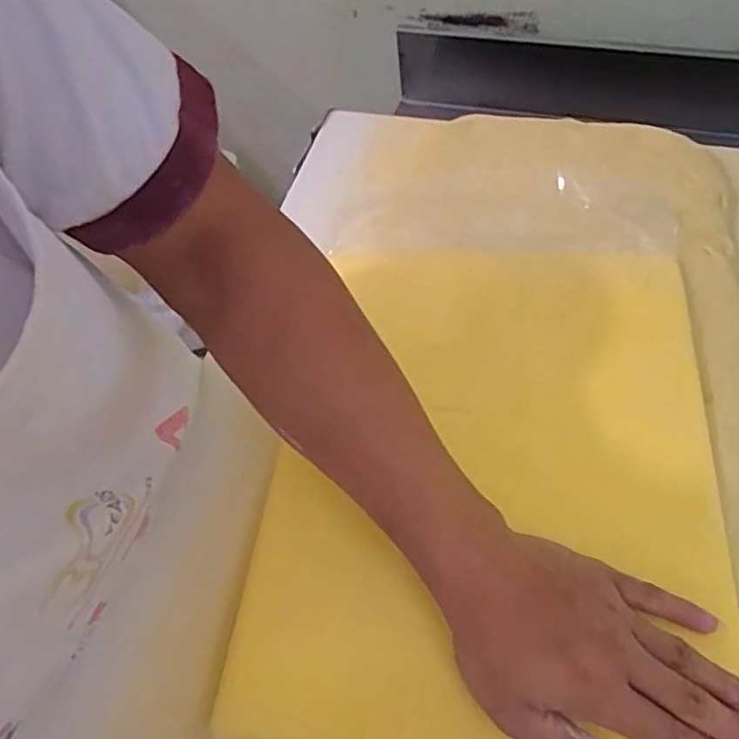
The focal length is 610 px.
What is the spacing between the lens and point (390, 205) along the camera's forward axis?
0.514 metres

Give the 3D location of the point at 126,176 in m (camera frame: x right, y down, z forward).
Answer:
(-0.102, -0.083, 0.267)

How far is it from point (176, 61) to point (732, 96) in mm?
714

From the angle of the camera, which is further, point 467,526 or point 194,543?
point 194,543

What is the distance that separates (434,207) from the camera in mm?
514

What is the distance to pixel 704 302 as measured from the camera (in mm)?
454

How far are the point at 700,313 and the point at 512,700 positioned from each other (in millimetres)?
317

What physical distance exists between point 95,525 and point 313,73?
818 millimetres

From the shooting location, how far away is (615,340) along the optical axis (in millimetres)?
406

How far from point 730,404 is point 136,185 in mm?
398

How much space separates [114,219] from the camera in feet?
0.899

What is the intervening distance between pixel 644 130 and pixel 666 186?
87 mm

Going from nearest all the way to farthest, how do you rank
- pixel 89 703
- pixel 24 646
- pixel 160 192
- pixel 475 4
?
pixel 160 192 < pixel 24 646 < pixel 89 703 < pixel 475 4

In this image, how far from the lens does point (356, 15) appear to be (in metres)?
0.853

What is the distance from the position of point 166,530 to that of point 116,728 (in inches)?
4.56

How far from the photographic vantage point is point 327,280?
1.100 feet

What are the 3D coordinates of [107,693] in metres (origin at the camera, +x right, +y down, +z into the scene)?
(-0.159, 0.198, 0.408)

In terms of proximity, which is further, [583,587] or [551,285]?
[551,285]

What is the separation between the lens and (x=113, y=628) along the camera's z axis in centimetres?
42.5

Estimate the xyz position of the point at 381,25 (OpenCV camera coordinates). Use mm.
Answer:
(19, -489, 837)

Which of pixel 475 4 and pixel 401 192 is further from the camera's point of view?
pixel 475 4

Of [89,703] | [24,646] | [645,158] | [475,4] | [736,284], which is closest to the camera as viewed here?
[24,646]

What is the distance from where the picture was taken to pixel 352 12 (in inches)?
33.45
